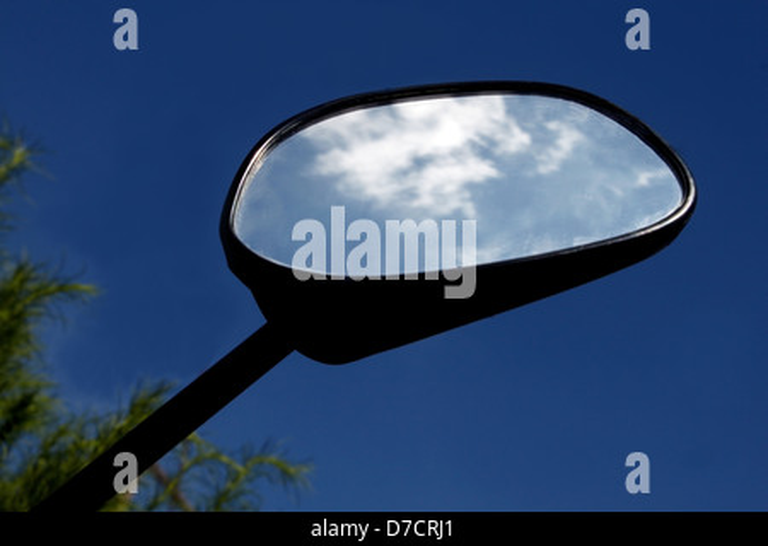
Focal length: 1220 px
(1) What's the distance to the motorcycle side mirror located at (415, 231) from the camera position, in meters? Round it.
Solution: Roughly 0.38 m.
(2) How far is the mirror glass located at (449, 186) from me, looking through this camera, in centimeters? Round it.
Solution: Estimated at 43 cm.
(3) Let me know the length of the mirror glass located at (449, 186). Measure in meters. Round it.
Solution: around 0.14 m
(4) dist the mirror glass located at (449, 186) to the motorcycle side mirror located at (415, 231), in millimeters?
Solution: My estimate is 55 mm.
